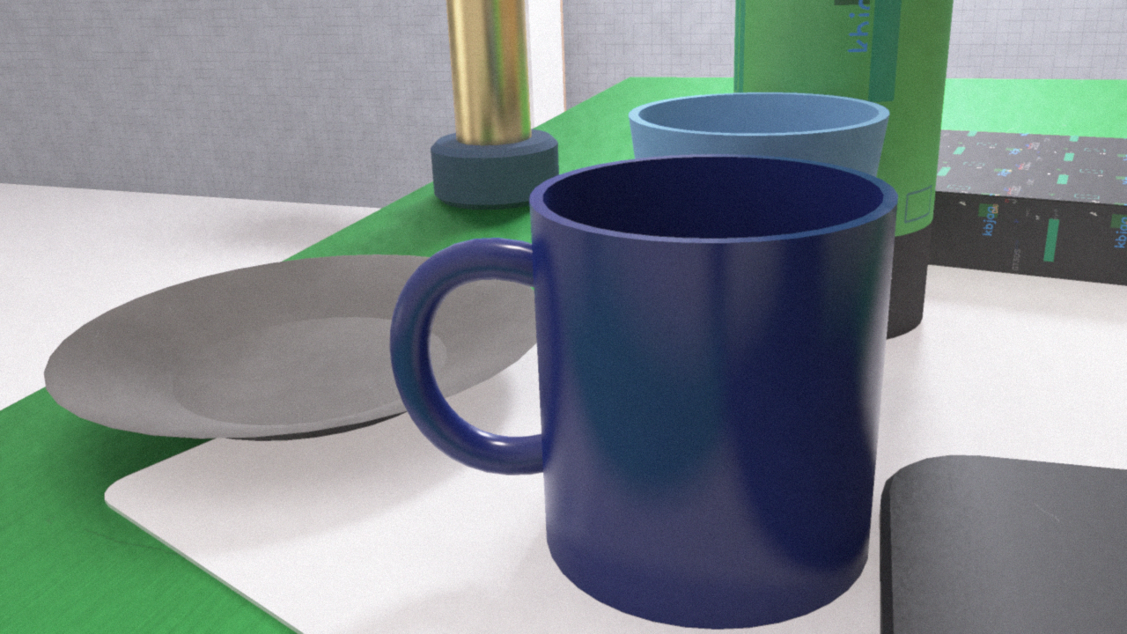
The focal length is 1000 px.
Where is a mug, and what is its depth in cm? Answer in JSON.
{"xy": [688, 379], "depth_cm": 20.2}
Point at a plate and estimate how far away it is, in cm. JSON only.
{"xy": [279, 350], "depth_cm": 37.5}
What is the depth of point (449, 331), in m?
0.382
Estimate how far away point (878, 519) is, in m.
0.261
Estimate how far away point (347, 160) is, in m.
3.471
